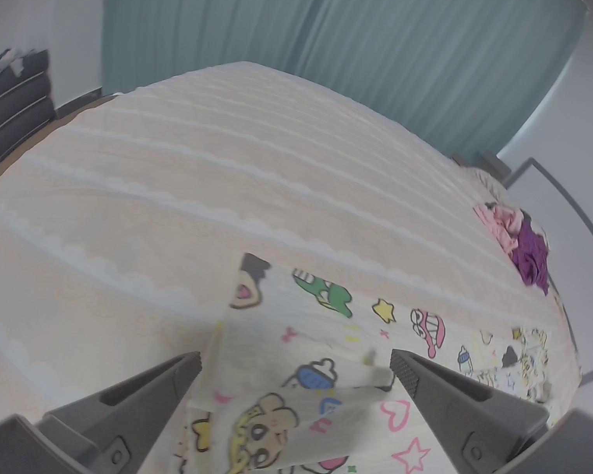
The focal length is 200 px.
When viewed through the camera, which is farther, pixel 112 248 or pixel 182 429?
pixel 112 248

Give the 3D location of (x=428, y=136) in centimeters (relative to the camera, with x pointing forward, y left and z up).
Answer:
(130.9, -100.0, 78.6)

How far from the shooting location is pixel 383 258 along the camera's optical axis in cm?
19.6

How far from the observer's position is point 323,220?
201mm

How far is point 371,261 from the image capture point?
0.614 feet

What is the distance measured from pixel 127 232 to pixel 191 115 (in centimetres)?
23.8

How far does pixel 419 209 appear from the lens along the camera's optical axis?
0.314m

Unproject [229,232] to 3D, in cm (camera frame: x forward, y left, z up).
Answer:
(15.3, 5.2, 0.4)

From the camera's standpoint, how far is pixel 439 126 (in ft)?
4.035

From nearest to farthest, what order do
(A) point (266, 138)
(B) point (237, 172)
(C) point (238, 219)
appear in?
(C) point (238, 219)
(B) point (237, 172)
(A) point (266, 138)

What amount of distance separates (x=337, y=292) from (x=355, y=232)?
0.082 metres

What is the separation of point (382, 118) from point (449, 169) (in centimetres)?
39.1

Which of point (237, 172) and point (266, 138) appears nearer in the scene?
point (237, 172)

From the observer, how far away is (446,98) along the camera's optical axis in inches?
42.01

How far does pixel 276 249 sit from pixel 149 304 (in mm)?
98

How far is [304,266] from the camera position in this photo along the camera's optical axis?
15.6 cm

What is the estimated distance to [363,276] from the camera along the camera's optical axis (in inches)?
6.74

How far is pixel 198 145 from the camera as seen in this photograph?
0.218 metres

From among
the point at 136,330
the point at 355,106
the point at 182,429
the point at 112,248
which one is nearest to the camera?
the point at 182,429

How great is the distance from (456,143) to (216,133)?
1.906 metres

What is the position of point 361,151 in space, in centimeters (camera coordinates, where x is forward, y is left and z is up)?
(38.1, -12.9, 17.1)

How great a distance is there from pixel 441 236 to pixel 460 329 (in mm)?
167
